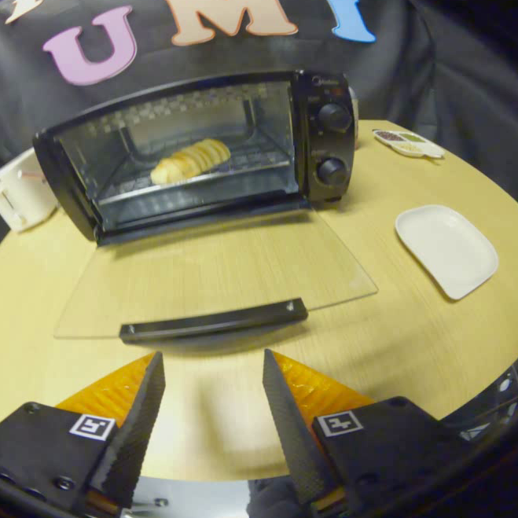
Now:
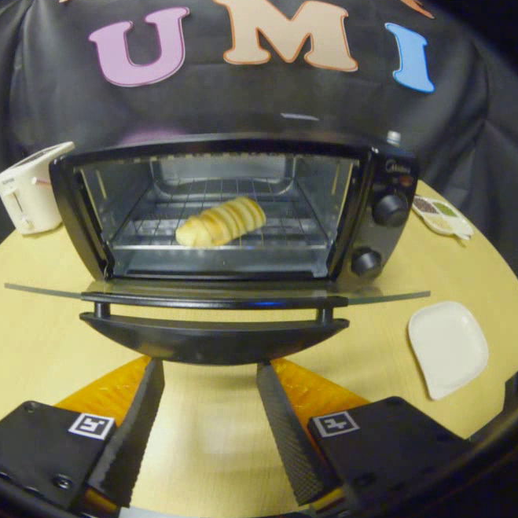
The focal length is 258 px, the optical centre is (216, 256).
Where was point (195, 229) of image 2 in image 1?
[166, 167]
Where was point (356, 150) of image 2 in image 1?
[284, 74]
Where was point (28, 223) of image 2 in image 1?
[21, 218]
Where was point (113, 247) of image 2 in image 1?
[99, 203]
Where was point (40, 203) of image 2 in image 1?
[29, 195]
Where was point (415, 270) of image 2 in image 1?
[392, 188]
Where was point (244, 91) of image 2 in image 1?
[195, 67]
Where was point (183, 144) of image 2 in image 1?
[139, 96]
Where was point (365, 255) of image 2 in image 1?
[326, 162]
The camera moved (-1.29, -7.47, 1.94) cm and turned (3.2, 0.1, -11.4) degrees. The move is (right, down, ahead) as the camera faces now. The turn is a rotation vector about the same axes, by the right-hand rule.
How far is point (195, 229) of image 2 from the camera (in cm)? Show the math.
In image 1: (166, 167)
Lens distortion: too large to triangulate
Estimated depth ≈ 24.7 cm
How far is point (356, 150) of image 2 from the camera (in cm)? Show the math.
In image 1: (284, 74)
Lens distortion: too large to triangulate
Estimated depth ≈ 17.2 cm
